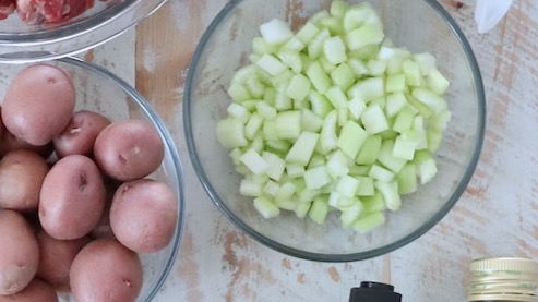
Tell me the distance from the viewpoint to the glass bowl of diced celery near (335,111). A rough figure will do. 762 millimetres
